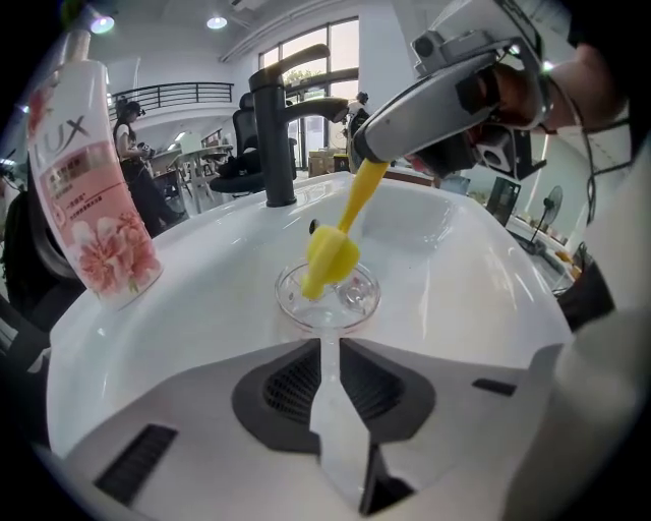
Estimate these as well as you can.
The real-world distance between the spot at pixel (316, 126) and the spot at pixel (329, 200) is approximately 441cm.
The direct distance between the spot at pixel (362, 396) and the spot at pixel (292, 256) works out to 15cm.
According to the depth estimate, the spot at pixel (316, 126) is 314cm from the camera.
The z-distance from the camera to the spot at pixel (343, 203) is 27cm.
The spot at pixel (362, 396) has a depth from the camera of 7cm.
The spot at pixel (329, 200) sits 24cm from the camera.
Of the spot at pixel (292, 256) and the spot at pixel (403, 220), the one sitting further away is the spot at pixel (403, 220).
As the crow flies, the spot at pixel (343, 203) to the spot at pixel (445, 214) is 24cm.
